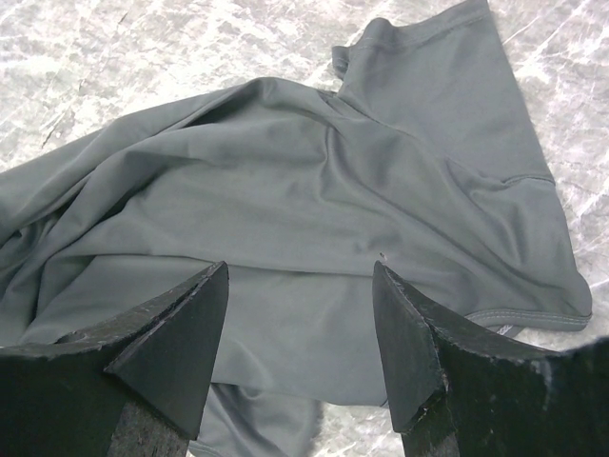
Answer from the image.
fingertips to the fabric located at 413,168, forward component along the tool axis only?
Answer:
14.3 cm in the pointing direction.
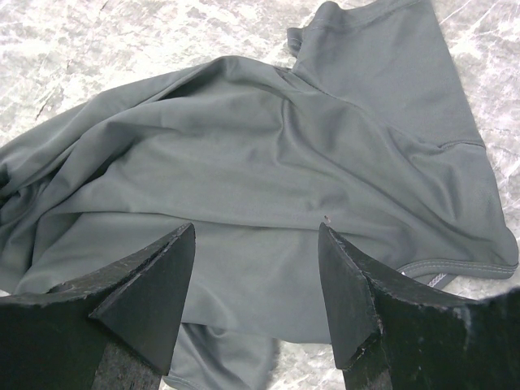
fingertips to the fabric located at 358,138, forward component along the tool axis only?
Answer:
13.9 cm in the pointing direction.
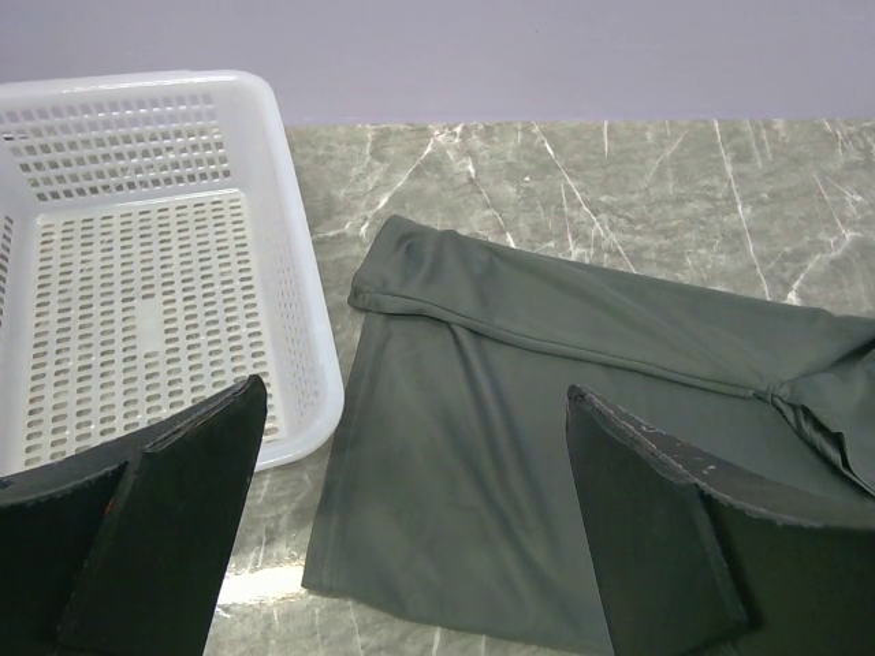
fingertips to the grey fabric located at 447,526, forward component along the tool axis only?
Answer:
5.2 cm in the pointing direction.
